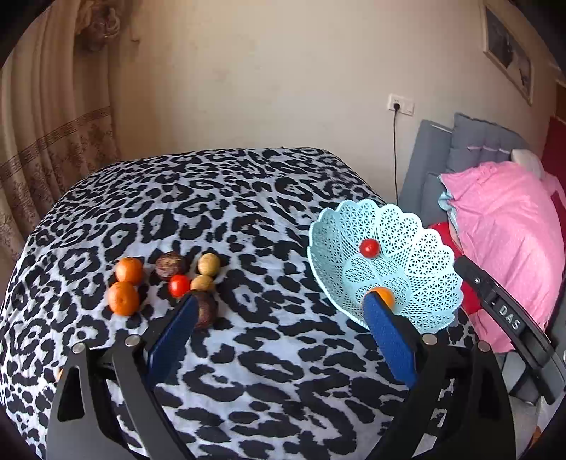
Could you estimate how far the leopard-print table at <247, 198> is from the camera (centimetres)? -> 37.6 centimetres
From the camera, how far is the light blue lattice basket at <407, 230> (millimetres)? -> 301 millimetres
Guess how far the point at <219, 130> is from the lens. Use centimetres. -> 93.9 centimetres
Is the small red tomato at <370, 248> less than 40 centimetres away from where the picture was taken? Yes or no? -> yes
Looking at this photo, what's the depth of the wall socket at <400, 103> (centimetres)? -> 89.9 centimetres
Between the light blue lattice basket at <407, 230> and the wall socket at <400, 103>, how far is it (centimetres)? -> 103.1 centimetres
